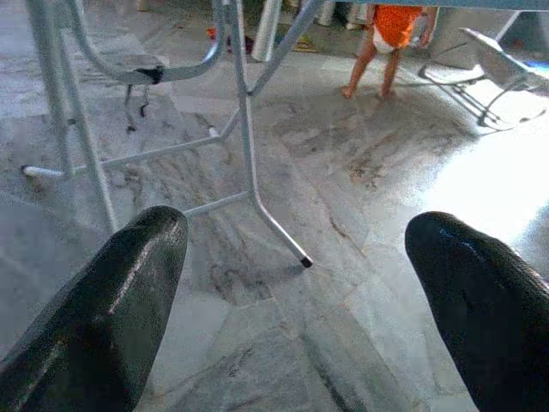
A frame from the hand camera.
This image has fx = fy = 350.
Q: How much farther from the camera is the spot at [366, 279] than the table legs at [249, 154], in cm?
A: around 12.6 cm
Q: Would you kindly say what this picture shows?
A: Two black gripper fingers point toward a marble-like floor with a metal-legged table and a small child standing in the background.
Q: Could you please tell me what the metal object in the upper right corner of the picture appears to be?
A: A folding chair, it seems.
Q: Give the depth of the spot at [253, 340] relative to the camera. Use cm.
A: around 78.6 cm
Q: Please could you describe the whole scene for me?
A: The view is low over a grey, marble-like floor, with two dark gripper fingers in the foreground and light grey metal table legs on the left. In the background, a small child in an orange top stands barefoot, with only part of the body in view. Bright light reflects off the floor on the right, near what looks like a metal-framed chair.
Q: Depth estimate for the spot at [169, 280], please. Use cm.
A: around 8.5 cm
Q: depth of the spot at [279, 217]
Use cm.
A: around 103.1 cm
